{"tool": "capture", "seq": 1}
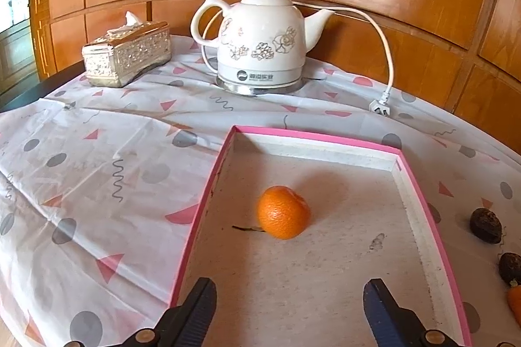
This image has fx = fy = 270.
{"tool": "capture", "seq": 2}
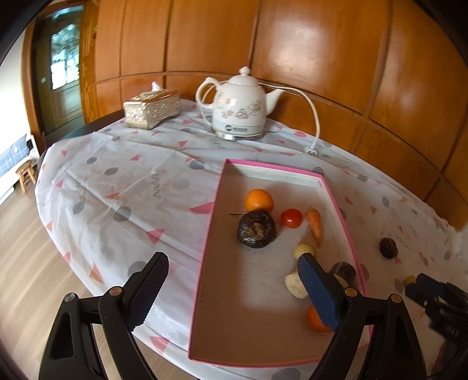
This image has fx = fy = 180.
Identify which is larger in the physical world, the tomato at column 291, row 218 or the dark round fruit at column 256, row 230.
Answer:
the dark round fruit
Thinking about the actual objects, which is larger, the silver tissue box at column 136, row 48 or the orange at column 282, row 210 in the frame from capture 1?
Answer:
the silver tissue box
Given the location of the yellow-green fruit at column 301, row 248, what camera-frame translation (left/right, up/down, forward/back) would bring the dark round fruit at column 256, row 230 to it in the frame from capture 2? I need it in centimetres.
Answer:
5.4 cm to the right, then 2.3 cm down, then 0.4 cm back
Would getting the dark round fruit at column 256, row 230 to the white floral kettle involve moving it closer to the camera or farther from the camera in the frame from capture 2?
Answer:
farther
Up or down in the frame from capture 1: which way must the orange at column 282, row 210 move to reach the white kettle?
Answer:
up
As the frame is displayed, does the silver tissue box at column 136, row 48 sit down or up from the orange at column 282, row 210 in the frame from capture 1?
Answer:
up
